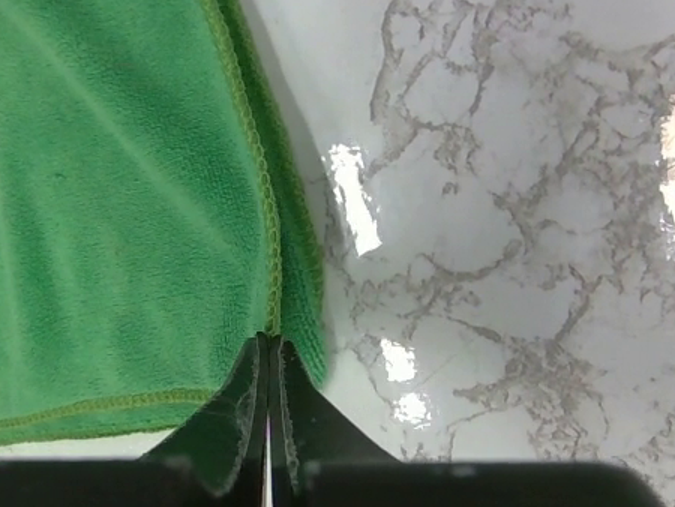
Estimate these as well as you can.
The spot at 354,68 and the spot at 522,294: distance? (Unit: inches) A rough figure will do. Approximately 3 inches.
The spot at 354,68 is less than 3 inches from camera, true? Nope.
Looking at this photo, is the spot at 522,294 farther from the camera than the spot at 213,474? Yep.
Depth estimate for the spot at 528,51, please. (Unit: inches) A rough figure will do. 5 inches or so.
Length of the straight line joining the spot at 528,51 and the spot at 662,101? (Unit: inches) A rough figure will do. Somewhere around 1 inch.
